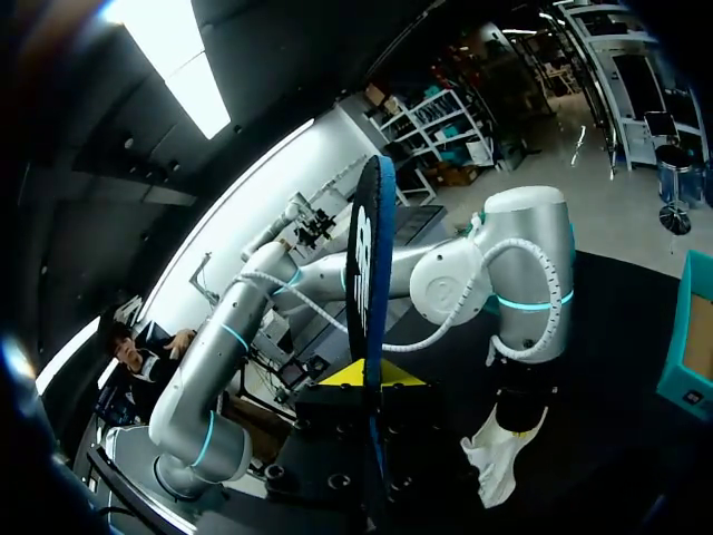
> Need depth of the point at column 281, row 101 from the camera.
3500 millimetres
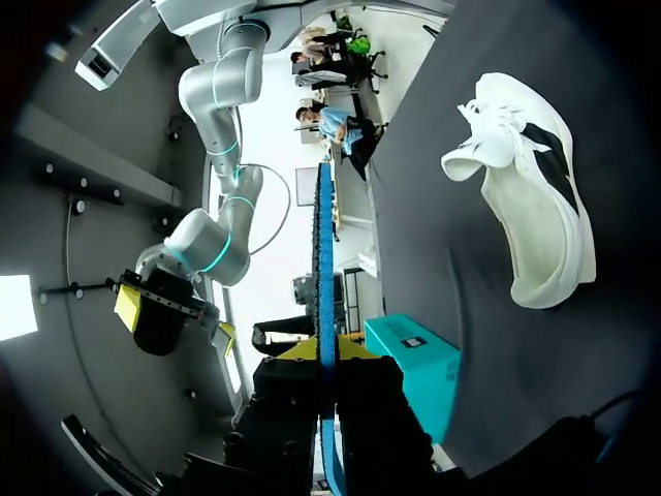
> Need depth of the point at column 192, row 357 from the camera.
2696 millimetres
